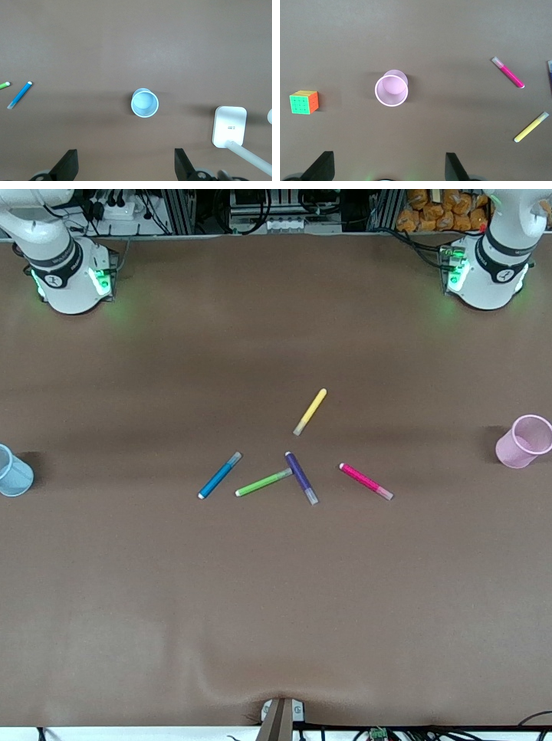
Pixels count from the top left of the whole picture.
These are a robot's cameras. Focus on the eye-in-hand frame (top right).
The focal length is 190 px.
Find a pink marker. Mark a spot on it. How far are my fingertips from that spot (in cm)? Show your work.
Where the fingertips would meet: pixel (390, 164), depth ≈ 16.4 cm
Pink marker: pixel (507, 72), depth ≈ 56.1 cm
Ahead = object depth - fingertip depth = 56.1 - 16.4 = 39.7 cm
Right of the fingertips ≈ 32.8 cm
Down from the fingertips ≈ -12.3 cm
Straight-line distance = sqrt(ahead^2 + right^2 + down^2) = sqrt(39.7^2 + 32.8^2 + (-12.3)^2) = 52.9 cm
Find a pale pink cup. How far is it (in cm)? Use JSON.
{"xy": [377, 91], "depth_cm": 51.6}
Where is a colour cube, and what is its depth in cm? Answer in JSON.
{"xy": [304, 101], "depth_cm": 57.9}
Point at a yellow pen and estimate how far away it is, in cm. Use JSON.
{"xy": [531, 126], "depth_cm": 60.7}
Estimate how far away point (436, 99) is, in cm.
60.8
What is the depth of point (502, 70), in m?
0.563
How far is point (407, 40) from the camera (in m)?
0.561
